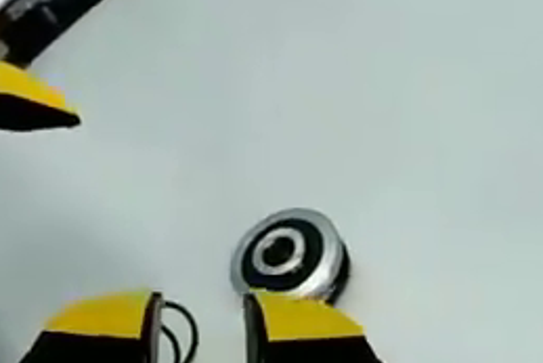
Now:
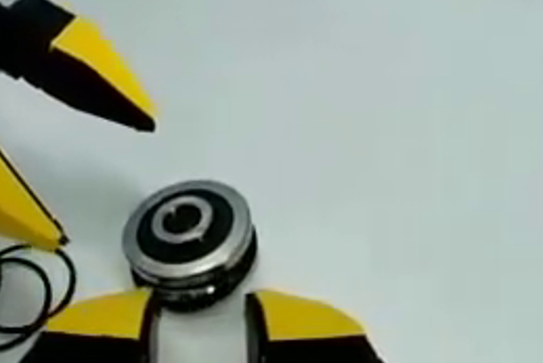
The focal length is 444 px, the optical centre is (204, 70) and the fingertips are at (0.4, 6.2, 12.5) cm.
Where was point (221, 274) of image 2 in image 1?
[325, 290]
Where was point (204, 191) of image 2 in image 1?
[290, 221]
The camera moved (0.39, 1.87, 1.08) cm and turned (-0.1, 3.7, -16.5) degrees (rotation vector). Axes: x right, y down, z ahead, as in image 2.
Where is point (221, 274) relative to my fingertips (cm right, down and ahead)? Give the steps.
Same point in image 1: (325, 290)
Lens distortion: too large to triangulate
Estimated depth ≈ 12.1 cm
Right of the camera ≈ 0.5 cm
Down from the camera ≈ 6.0 cm
Offset = (right, down, depth) - fingertips = (0.5, 6.0, 12.1) - (0.4, 6.2, 12.5) = (0.1, -0.2, -0.4) cm
Between the fingers? yes
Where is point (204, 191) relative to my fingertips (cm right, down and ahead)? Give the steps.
Same point in image 1: (290, 221)
Lens distortion: too large to triangulate
Estimated depth ≈ 14.1 cm
Right of the camera ≈ 0.0 cm
Down from the camera ≈ 4.0 cm
Offset = (right, down, depth) - fingertips = (0.0, 4.0, 14.1) - (0.4, 6.2, 12.5) = (-0.4, -2.2, 1.6) cm
Between the fingers? no
